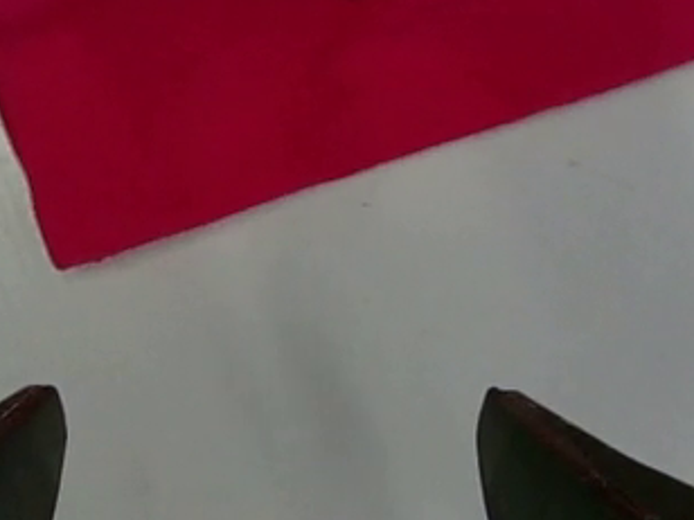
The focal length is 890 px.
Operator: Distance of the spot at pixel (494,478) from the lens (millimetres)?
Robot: 141 millimetres.
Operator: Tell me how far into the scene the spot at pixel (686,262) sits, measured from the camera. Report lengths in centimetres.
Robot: 30.9 centimetres or so.
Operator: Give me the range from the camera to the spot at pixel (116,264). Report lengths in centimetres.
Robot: I'd estimate 27.9 centimetres.
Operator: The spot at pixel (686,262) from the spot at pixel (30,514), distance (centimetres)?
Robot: Around 24.6 centimetres, point to point.
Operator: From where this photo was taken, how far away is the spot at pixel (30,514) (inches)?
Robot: 5.0 inches from the camera.
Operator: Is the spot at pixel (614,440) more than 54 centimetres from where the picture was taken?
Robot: no
